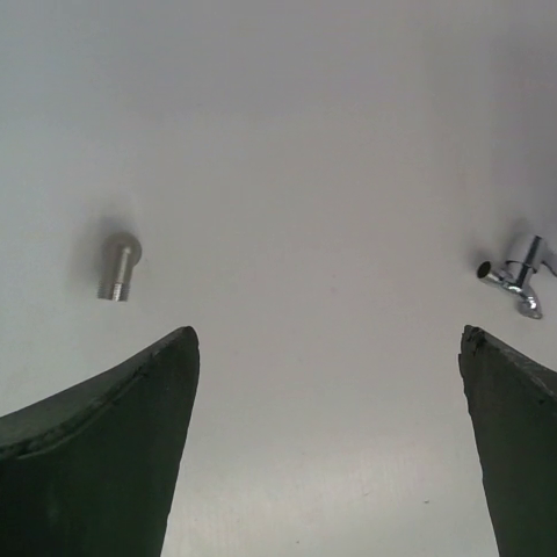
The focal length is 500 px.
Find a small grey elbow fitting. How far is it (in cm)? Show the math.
Position in the image: (121, 246)
Endpoints: (116, 301), (124, 232)
Size in pixels = √((124 - 116)² + (301 - 232)²) = 69 px
Actual size ≈ 4.7 cm
Distance from the camera = focal length · actual size / size in pixels = 500 · 4.7 / 69 = 34.1 cm
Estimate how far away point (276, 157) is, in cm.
39.1
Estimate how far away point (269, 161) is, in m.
0.39
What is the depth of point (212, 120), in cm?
37.6
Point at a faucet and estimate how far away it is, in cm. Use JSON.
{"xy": [532, 255], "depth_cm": 43.7}
